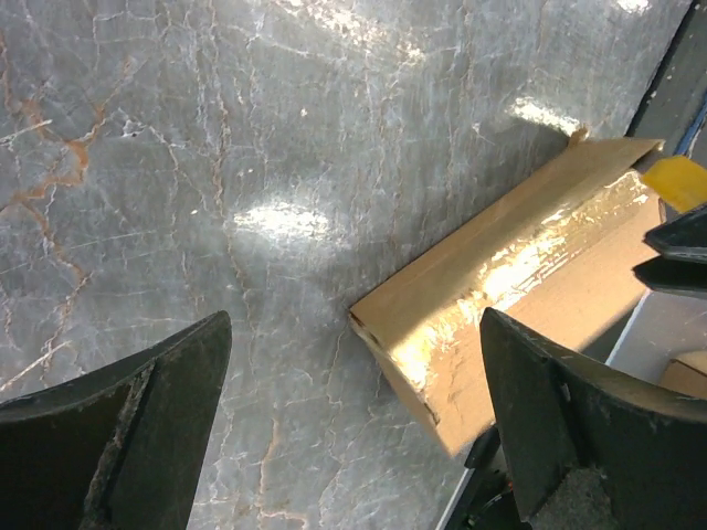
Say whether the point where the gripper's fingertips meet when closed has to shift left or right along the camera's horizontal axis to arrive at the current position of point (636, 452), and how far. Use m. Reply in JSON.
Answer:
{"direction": "right", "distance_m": 0.044}

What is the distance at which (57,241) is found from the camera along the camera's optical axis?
0.163 meters

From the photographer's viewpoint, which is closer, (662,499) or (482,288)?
(662,499)

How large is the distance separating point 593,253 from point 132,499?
23.9cm

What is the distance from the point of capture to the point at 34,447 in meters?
0.059

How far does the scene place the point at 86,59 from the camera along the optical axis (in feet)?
0.477

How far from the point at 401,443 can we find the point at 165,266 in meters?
0.214

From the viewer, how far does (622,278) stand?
26.5cm

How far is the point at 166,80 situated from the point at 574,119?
22.7cm

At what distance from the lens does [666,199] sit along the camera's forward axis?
0.201 m

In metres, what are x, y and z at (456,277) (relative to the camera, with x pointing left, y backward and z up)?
(-0.048, -0.215, -0.005)

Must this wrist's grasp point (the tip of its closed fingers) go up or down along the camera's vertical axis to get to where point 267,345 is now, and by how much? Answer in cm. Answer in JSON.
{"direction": "down", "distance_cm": 2.2}

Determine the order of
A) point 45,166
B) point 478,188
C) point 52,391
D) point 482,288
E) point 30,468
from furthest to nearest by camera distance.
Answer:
point 478,188 → point 482,288 → point 45,166 → point 52,391 → point 30,468

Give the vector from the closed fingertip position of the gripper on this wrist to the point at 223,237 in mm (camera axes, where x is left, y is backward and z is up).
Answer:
(59, -43, 31)

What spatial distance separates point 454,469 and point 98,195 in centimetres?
33.2

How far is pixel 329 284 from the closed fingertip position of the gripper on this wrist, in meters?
0.080

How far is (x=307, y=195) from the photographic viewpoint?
202 mm

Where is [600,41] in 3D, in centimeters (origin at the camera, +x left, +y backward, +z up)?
(-13.8, -24.5, 12.9)

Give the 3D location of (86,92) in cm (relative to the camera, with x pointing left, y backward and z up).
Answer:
(9.5, -14.9, 6.1)

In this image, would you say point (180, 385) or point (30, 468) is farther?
point (180, 385)

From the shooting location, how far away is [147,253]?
180 millimetres

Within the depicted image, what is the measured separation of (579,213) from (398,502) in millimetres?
261

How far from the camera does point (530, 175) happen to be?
26.2 cm

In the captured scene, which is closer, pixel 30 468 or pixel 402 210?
pixel 30 468

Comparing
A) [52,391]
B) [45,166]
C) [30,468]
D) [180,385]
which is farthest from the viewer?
[45,166]

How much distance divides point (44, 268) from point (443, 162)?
0.611 feet

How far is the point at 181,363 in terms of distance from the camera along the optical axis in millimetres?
108
